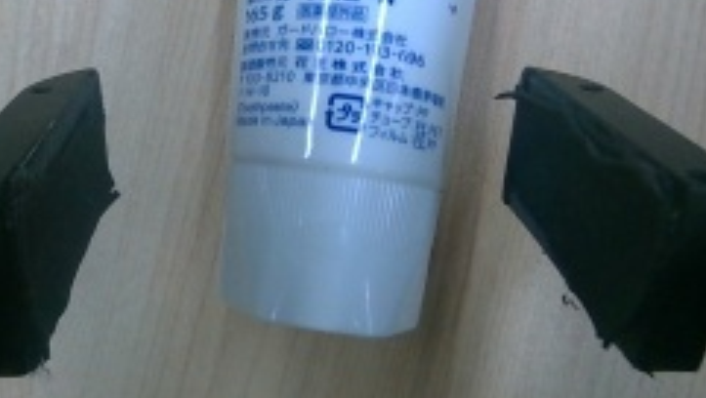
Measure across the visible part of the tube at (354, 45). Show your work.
True span ≈ 3.9 cm
Endpoints: (238, 37), (463, 54)
Span in the image = sqrt((463 - 238)^2 + (54 - 37)^2) = 226 px
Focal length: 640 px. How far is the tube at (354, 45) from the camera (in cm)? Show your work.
Distance from the camera = focal length * true span / span in the image = 640 * 3.9 / 226 = 11.0 cm
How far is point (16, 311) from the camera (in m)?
0.073
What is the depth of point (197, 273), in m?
0.143
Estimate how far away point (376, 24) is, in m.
0.103
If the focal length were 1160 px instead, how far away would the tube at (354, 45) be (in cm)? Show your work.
Distance from the camera = focal length * true span / span in the image = 1160 * 3.9 / 226 = 20.0 cm
